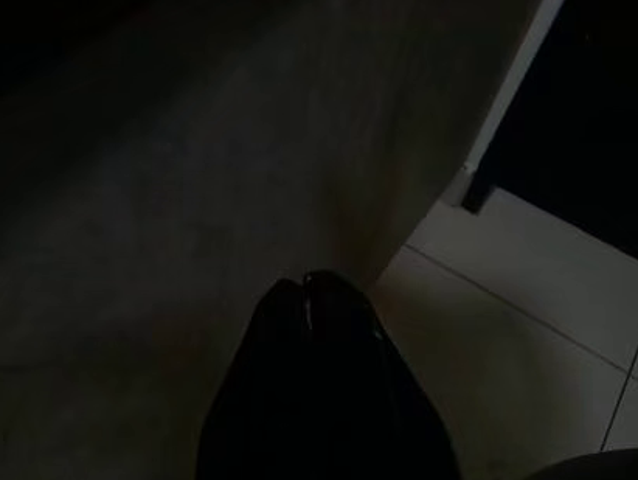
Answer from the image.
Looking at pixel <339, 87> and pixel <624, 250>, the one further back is pixel <624, 250>.
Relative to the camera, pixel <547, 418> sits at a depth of ninety-four centimetres.
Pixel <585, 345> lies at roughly one hundred three centimetres from the camera.
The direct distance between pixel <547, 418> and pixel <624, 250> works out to thirty-nine centimetres.
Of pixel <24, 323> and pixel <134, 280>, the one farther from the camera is pixel <134, 280>.
